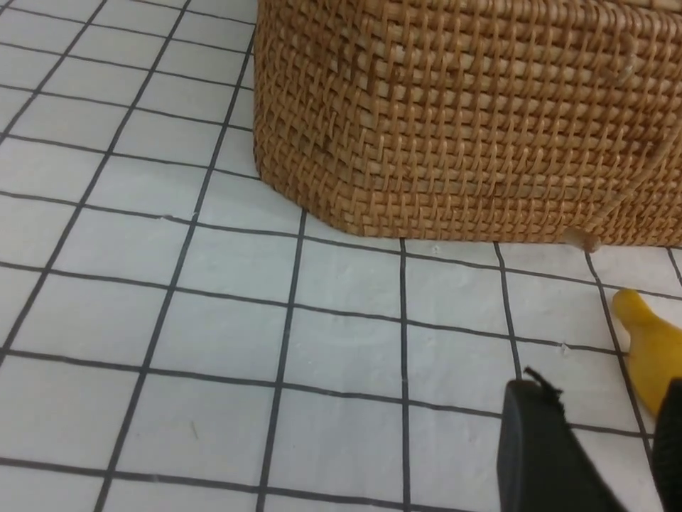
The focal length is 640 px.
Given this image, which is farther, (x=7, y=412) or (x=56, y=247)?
(x=56, y=247)

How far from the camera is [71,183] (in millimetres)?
281

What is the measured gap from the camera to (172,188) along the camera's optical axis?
0.953 ft

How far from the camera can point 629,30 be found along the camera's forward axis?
0.769ft

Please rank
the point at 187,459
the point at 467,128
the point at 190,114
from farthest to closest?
1. the point at 190,114
2. the point at 467,128
3. the point at 187,459

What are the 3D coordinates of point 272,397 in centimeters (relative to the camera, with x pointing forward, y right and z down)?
(22.5, -2.4, 5.0)

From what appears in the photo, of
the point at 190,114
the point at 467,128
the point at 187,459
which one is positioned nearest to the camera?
the point at 187,459

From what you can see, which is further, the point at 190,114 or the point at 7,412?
the point at 190,114

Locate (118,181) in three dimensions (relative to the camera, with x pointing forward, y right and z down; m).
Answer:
(0.287, -0.098, -0.033)

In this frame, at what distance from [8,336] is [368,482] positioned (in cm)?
13.2

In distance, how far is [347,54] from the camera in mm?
236

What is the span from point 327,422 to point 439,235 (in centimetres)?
11.1

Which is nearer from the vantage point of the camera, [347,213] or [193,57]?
[347,213]

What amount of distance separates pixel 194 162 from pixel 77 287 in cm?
8.9

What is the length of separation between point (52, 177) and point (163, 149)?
50 millimetres

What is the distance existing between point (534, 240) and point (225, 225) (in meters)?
0.145

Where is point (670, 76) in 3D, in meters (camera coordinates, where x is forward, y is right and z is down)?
(0.249, 0.128, -0.070)

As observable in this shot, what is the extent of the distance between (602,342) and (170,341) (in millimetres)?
177

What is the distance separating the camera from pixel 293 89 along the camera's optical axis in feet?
0.865

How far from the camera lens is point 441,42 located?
230 mm

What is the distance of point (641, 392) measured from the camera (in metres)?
0.251

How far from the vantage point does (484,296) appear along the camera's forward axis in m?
0.278

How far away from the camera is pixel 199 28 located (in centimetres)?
39.2
